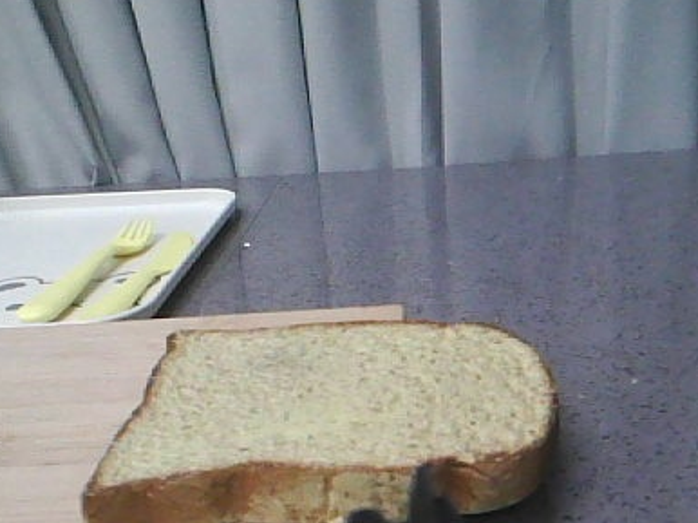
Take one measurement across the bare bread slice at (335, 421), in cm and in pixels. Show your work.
Actual size ≈ 14.1 cm
Endpoints: (112, 439), (556, 405)
Size in pixels = sqrt((556 - 112)^2 + (439 - 405)^2) = 445 px
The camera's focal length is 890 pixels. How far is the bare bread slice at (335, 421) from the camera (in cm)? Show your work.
Depth = focal length * actual size / size in pixels = 890 * 14.1 / 445 = 28.2 cm
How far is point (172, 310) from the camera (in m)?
0.481
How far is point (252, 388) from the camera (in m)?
0.307
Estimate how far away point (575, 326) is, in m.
0.423
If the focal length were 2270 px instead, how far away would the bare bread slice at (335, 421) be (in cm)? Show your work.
Depth = focal length * actual size / size in pixels = 2270 * 14.1 / 445 = 71.9 cm
